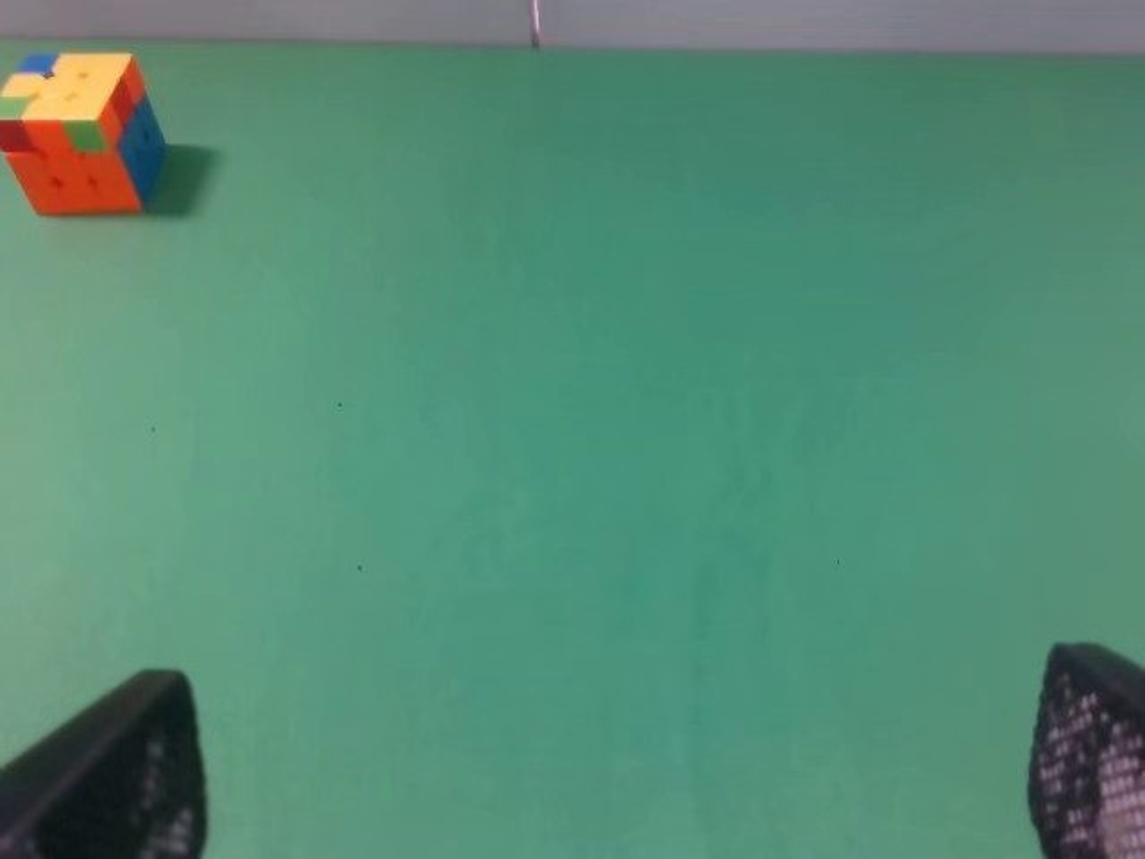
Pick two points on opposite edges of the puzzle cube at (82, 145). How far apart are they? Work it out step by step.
Real size ≈ 7.9 cm
Edges: (82, 54), (82, 213)
Size in pixels = 213 − 54 = 159 px
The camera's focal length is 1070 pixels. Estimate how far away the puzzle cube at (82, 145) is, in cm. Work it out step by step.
Depth = focal length × real size ÷ size in pixels = 1070 × 7.9 ÷ 159 = 53.2 cm
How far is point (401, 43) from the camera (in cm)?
66.6
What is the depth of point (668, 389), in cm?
46.8
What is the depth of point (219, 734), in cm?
36.7
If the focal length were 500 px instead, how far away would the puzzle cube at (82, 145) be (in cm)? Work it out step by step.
Depth = focal length × real size ÷ size in pixels = 500 × 7.9 ÷ 159 = 24.8 cm
